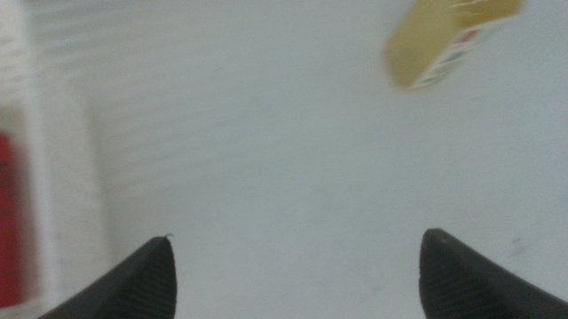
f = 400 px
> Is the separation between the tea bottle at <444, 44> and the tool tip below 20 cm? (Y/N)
N
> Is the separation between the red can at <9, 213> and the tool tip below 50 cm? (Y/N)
Y
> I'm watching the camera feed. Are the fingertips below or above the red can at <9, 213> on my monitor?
below
